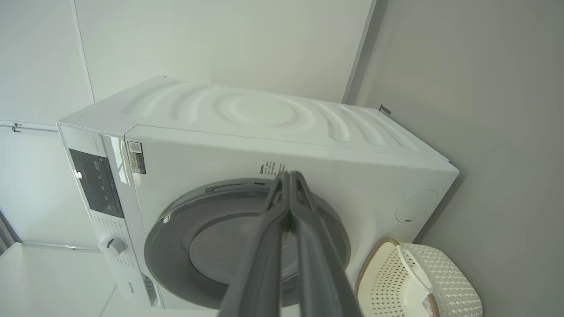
depth at point (84, 42) (cm): 75.9
point (435, 268) camera distance (cm): 41.0
farther from lens, point (53, 54) or point (398, 305): point (53, 54)
range to point (511, 111) (cm): 38.6
point (417, 223) depth (cm): 53.5
point (297, 45) z-depth (cm): 86.3
